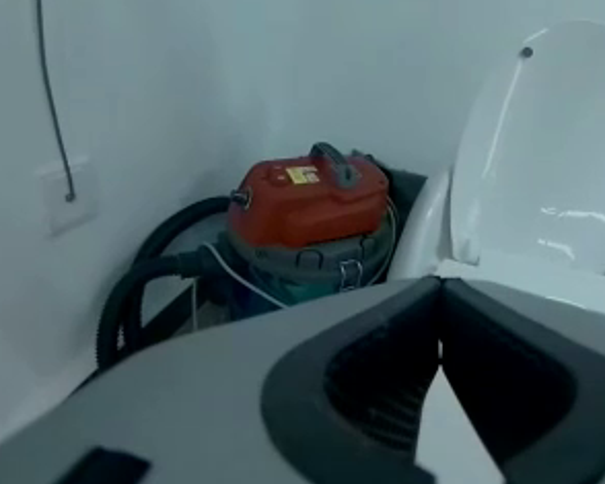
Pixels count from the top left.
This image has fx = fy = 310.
how much behind point (429,209) is point (212,149)
No need to be exact. Spell it out. three hundred nineteen millimetres
Point (247,279) closer than point (597,213)? no
Can you tell how far point (287,235) is from the camera? No need to be exact. Spell it out. five hundred forty-five millimetres
How far is point (429,209) to point (287,235)? No need to be exact. Spell it out. two hundred thirty-nine millimetres
What distance is point (219,143) from the camera at? No need to be exact. Spell it out. seven hundred forty-two millimetres
What's the 3D distance point (212,149) to point (219,143)? No need to be exact. Spell it out. twenty-three millimetres
